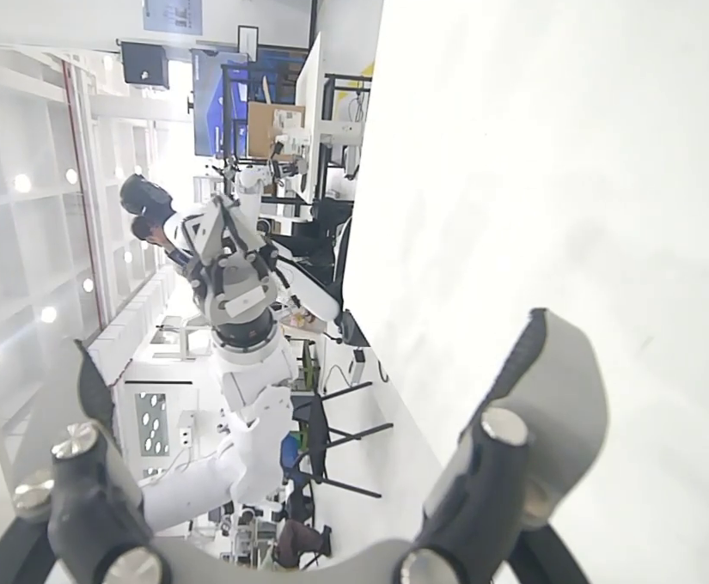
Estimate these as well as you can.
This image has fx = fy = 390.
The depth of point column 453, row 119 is 36.3 centimetres.
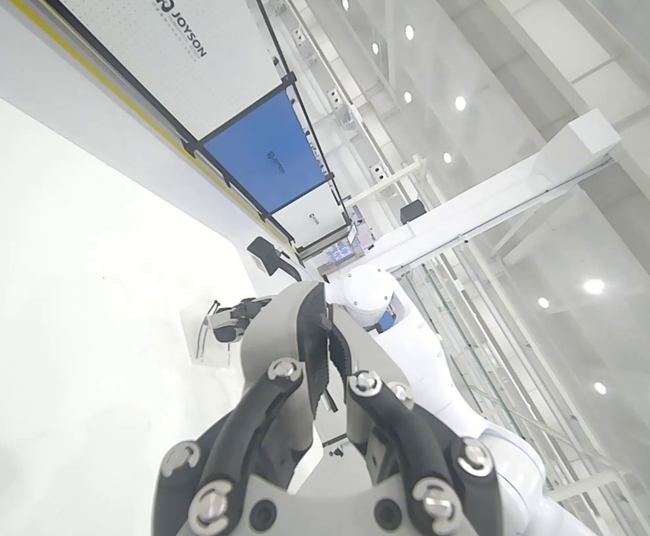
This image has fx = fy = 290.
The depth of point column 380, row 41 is 436.1 centimetres.
